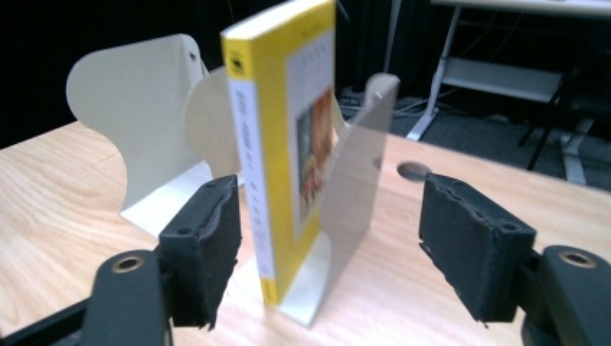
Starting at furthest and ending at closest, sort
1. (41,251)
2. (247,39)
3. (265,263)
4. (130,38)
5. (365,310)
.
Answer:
(130,38) > (41,251) > (365,310) > (265,263) > (247,39)

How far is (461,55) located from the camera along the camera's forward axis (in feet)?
6.21

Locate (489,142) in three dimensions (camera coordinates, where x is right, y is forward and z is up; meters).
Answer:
(1.091, 1.845, 0.182)

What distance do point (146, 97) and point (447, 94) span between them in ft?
7.11

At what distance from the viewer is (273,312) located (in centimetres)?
27.1

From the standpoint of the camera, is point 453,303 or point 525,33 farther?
point 525,33

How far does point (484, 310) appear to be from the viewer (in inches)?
2.83

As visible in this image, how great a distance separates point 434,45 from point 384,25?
1.173 feet

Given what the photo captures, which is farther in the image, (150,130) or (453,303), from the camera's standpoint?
(150,130)

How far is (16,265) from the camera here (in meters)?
0.30

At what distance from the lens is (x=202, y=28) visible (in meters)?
1.60

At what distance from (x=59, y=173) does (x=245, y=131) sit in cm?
39.9

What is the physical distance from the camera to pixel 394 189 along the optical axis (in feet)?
1.34

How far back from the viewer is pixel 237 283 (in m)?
0.29

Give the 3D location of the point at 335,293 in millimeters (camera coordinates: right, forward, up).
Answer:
(28, 287, -111)

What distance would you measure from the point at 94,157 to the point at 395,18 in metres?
2.07

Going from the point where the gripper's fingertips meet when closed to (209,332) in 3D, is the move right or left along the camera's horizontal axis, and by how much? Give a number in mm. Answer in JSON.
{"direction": "left", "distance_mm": 87}

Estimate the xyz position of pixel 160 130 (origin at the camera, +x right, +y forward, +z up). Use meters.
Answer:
(-0.173, 0.375, 0.051)

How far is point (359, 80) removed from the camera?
2.39m

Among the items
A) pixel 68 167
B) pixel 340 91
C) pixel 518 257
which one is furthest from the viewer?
pixel 340 91

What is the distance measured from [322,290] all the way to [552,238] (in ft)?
0.88

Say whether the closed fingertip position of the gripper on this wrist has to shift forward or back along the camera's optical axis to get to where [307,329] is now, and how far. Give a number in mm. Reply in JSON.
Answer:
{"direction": "forward", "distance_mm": 147}

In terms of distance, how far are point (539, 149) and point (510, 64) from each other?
2.091 feet

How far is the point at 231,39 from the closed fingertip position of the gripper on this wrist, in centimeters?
8.5

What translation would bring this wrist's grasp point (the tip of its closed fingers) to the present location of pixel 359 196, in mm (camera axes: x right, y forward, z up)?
(39, 166, -15)

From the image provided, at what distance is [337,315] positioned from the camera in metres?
0.27

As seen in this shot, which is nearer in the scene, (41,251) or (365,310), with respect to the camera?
(365,310)
